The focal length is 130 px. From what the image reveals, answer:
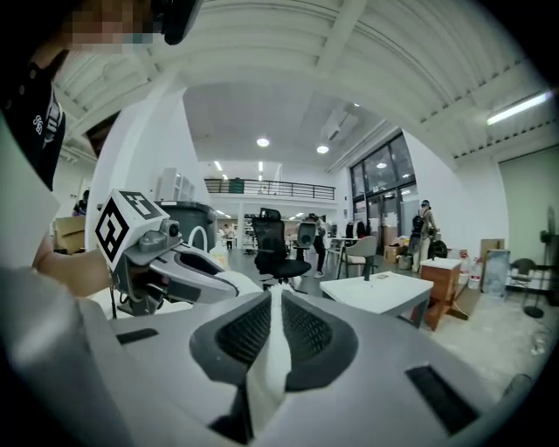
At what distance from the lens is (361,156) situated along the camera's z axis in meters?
4.865

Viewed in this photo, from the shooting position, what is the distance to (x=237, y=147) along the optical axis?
5266 millimetres

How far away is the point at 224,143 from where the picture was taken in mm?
4926

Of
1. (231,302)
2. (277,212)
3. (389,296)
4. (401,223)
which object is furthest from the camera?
(401,223)

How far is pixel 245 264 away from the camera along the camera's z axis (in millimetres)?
3236

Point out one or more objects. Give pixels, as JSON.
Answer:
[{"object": "towel", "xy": [271, 358]}]

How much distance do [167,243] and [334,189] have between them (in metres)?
7.799

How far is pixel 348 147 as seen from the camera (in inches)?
198.84

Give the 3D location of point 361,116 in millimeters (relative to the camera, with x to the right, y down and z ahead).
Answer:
(3095, -4141, 3591)

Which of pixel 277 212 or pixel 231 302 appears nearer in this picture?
pixel 231 302

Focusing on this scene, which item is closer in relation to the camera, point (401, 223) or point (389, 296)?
point (389, 296)

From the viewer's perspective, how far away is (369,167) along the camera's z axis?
191.28 inches

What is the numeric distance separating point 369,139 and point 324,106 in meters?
2.188

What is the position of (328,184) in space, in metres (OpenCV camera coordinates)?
(2.805, -2.362, 6.889)

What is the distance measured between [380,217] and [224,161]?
23.676 ft

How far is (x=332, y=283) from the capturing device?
2.586 feet

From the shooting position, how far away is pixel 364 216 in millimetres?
5269

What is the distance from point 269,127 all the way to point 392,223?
230.55 inches
